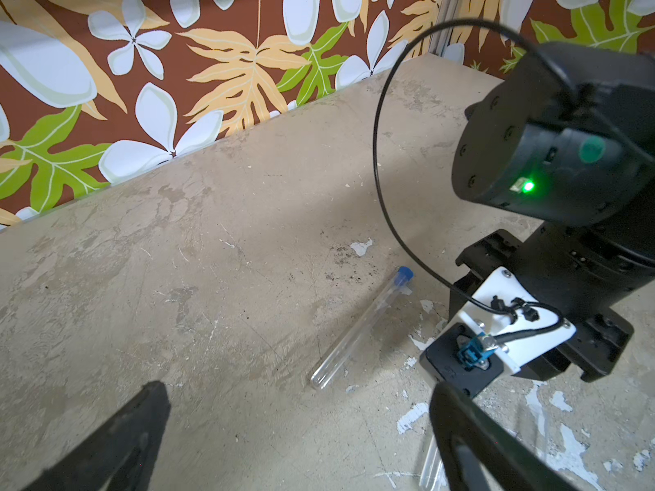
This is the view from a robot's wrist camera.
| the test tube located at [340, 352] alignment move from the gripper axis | right: 4.1 centimeters, down: 12.8 centimeters |
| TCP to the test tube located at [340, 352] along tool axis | 13.7 centimeters |
